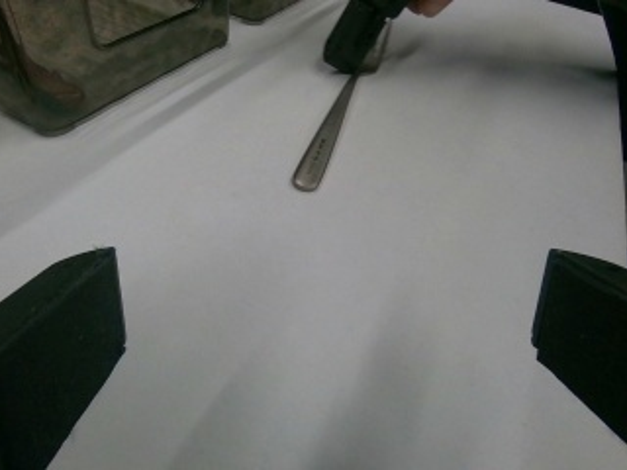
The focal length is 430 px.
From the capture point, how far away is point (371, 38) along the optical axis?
27.1cm

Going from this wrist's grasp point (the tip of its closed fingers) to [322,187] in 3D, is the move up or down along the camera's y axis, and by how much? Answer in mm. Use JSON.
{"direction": "up", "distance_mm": 31}

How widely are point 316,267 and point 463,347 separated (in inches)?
2.47

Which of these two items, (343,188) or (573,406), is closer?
(573,406)

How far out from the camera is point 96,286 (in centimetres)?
7.5

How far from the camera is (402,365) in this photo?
0.494ft

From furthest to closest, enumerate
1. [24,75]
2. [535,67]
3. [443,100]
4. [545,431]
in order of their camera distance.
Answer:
[535,67] > [443,100] > [24,75] > [545,431]

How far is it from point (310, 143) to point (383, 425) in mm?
142

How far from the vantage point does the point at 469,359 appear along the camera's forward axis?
6.19 inches

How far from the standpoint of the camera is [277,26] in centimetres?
32.2

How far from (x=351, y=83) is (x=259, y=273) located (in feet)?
0.540

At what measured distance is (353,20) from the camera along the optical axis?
266mm

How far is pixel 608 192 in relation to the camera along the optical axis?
24.6cm

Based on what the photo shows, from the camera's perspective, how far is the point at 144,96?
23.2cm

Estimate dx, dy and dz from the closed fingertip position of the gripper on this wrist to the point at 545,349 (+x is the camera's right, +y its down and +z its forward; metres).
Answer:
(0.041, 0.015, -0.030)

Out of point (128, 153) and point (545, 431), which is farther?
point (128, 153)

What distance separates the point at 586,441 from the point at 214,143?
19.5 centimetres

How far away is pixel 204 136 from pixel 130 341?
118 millimetres

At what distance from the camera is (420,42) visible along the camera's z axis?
347 millimetres

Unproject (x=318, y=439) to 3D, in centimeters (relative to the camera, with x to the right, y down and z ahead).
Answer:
(0.1, 6.2, 12.8)

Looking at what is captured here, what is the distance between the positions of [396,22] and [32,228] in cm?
32.8

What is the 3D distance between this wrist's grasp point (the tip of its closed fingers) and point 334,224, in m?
0.079

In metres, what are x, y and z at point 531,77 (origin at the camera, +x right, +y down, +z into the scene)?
(0.168, -0.122, 0.335)

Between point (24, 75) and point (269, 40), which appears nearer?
point (24, 75)

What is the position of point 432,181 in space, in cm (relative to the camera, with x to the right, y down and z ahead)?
(6.1, -2.8, 22.6)

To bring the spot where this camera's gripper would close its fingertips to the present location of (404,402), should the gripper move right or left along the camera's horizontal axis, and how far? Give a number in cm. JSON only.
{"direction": "right", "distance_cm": 2.7}

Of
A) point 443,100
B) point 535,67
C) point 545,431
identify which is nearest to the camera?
point 545,431
